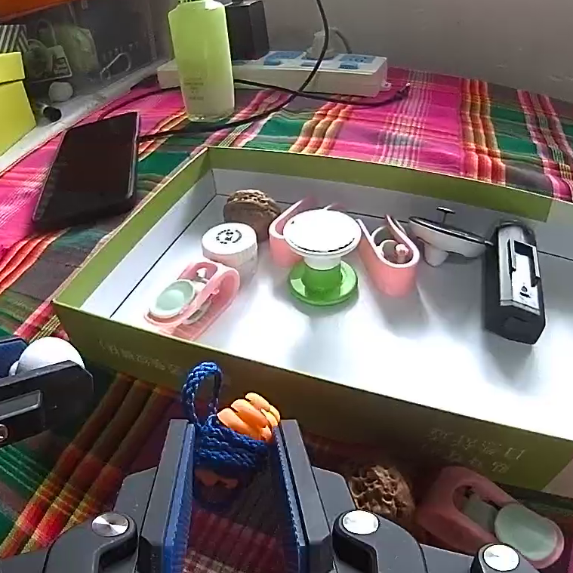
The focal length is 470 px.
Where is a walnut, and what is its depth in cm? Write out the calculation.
Location: (254, 208)
Endpoints: (229, 197), (270, 223)
Apparent size = √((270 − 229)² + (223 − 197)²) = 49 px
Actual size ≈ 2.6 cm
Depth = focal length × actual size / apparent size = 470 × 2.6 / 49 = 24.9 cm
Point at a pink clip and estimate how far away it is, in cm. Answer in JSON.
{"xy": [388, 253], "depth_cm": 21.8}
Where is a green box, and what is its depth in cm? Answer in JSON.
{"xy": [409, 379], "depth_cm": 17.7}
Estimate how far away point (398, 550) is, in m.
0.069
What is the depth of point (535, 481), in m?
0.128
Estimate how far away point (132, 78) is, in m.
0.572
